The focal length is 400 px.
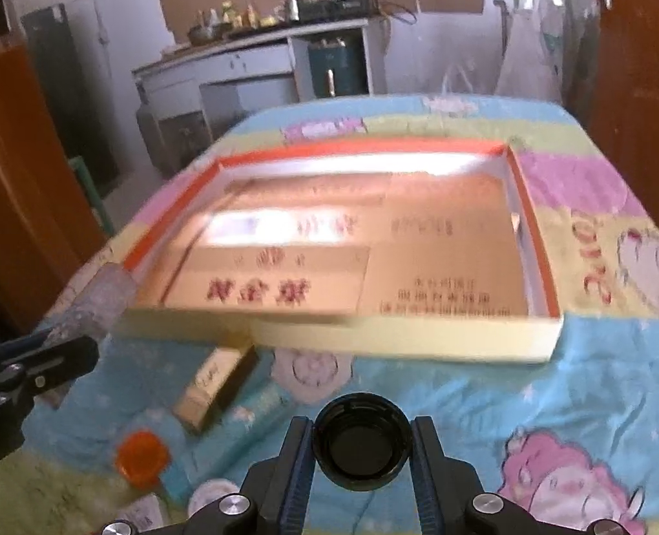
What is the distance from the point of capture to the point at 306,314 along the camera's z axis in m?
0.202

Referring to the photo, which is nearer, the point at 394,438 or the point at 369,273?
the point at 394,438

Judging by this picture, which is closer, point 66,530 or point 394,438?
point 394,438

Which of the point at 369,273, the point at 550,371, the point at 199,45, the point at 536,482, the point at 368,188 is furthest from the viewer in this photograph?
the point at 199,45

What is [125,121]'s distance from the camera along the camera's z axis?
247.4 cm

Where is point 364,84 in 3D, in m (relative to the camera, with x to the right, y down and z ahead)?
(0.140, -0.840, 1.687)

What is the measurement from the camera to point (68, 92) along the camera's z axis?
2093 millimetres

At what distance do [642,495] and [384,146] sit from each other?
0.343 meters

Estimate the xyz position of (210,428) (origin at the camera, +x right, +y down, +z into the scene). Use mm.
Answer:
(-63, 80, 187)

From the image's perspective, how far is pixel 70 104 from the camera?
6.983 feet

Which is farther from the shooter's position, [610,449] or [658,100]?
[658,100]

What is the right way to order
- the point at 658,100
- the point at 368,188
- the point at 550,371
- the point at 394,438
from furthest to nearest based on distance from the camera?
the point at 658,100 > the point at 368,188 > the point at 550,371 > the point at 394,438

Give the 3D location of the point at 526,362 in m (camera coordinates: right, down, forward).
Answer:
(0.101, 0.047, 0.184)

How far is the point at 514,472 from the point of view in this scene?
144mm

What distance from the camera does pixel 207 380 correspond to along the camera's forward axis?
0.656 ft

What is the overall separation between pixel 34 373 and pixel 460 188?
0.324 m

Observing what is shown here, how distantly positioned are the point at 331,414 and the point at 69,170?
382 millimetres

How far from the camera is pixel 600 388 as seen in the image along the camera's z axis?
0.539ft

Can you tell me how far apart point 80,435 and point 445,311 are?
0.792ft

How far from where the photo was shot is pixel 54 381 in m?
0.140

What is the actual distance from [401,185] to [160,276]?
8.61 inches

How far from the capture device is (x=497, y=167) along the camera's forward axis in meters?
0.340

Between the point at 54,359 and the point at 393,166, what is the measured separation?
1.064ft
